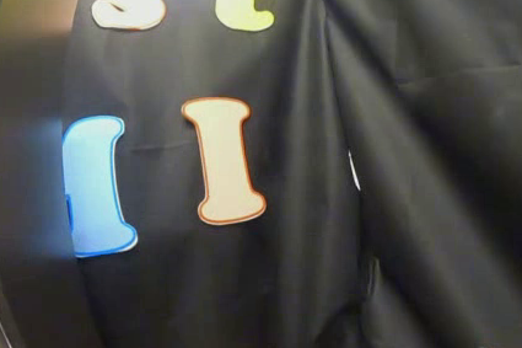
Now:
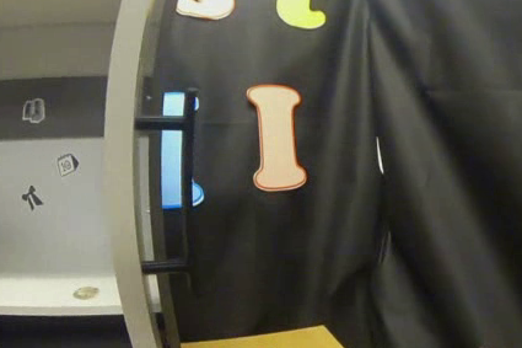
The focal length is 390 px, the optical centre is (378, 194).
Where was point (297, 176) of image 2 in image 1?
[254, 203]
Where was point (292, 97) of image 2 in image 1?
[239, 110]
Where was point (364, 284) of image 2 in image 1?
[353, 324]
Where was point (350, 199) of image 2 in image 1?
[324, 225]
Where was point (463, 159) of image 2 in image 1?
[452, 159]
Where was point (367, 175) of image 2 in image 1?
[342, 193]
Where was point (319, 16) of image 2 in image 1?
[267, 16]
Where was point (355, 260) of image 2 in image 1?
[339, 296]
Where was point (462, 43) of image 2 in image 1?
[431, 21]
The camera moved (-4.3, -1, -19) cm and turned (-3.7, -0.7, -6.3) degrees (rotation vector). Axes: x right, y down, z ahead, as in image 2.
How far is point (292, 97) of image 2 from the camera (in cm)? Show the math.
In image 1: (239, 110)
Lens distortion: too large to triangulate
Depth by eye ≈ 100.5 cm
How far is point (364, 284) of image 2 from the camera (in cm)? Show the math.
In image 1: (353, 324)
Lens distortion: too large to triangulate
Depth by eye ≈ 111.3 cm
